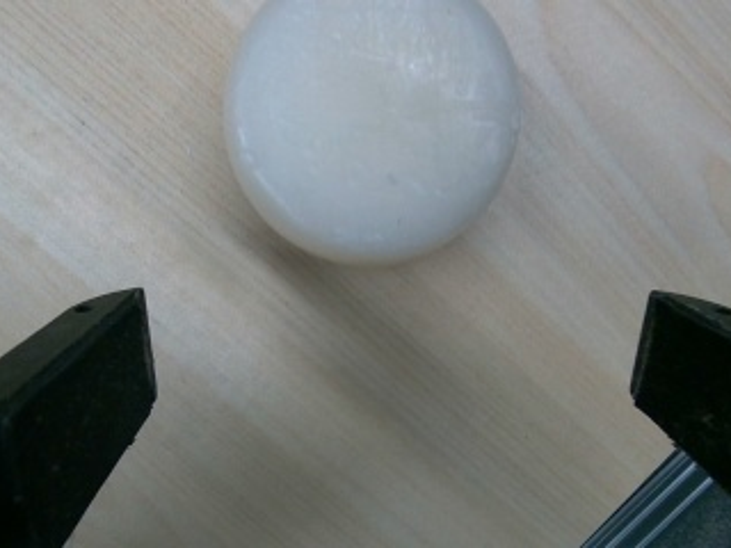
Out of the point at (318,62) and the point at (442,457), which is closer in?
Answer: The point at (318,62)
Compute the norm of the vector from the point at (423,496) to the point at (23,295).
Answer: 5.2 inches
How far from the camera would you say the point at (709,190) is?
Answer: 5.9 inches
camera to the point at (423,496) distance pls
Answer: 6.1 inches
